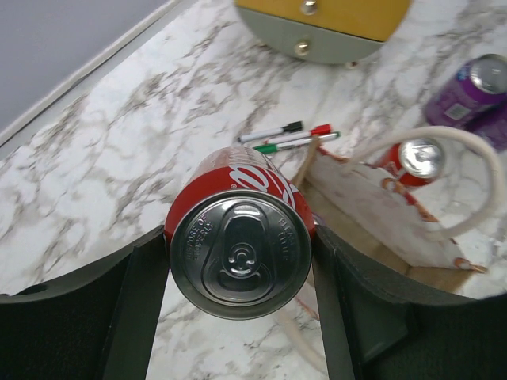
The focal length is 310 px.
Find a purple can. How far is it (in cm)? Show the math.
Location: (478, 87)
Edge pixels: (456, 74), (482, 111)
Size in the image = √((482 − 456)² + (111 − 74)²) = 45 px
Physical size ≈ 6.0 cm
Distance from the camera = focal length × physical size / size in the image = 310 × 6.0 / 45 = 41.3 cm
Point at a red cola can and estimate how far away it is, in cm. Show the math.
Location: (240, 229)
Edge pixels: (185, 186), (294, 295)
Size in the image = √((294 − 185)² + (295 − 186)²) = 154 px
Physical size ≈ 6.3 cm
Distance from the camera = focal length × physical size / size in the image = 310 × 6.3 / 154 = 12.7 cm
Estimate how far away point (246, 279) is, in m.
0.123
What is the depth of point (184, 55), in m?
0.532
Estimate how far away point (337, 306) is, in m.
0.099
